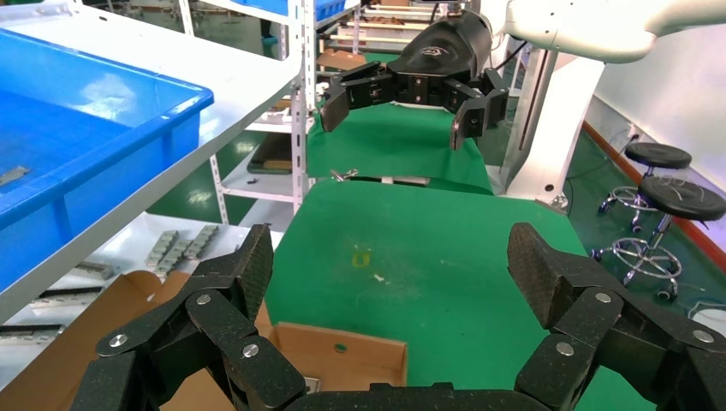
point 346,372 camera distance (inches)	19.3
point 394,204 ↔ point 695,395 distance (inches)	30.2
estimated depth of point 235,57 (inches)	25.1
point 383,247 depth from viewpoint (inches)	28.2
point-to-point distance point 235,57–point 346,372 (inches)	21.1
